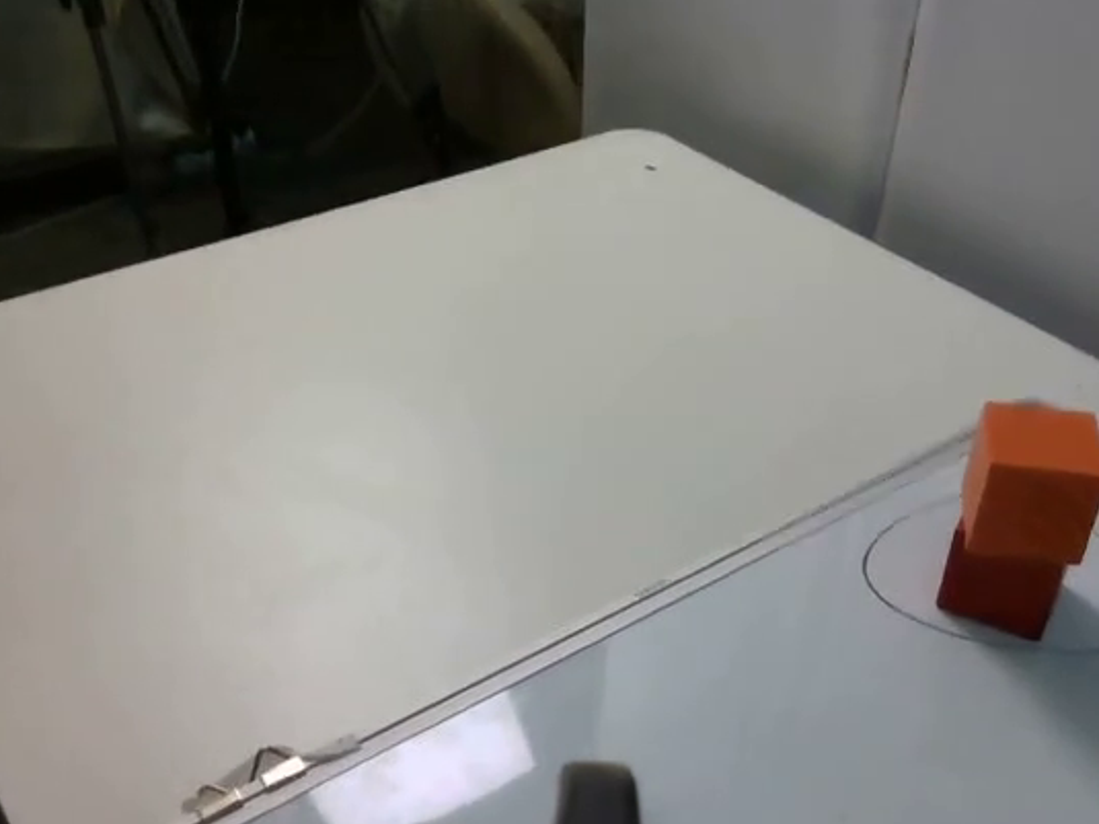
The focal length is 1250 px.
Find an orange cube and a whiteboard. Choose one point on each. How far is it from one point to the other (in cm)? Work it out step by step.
Orange cube: pixel (1036, 475), depth ≈ 54.2 cm
Whiteboard: pixel (890, 788), depth ≈ 53.6 cm
Gap across the image ≈ 14.8 cm
Depth gap = 54.2 − 53.6 = 0.6 cm
Total distance = √(gap across the image² + depth gap²) = √(14.8² + 0.6²) = 14.8 cm
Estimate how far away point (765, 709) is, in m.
0.571
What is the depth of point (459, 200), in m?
0.999
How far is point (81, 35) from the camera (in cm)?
253.1
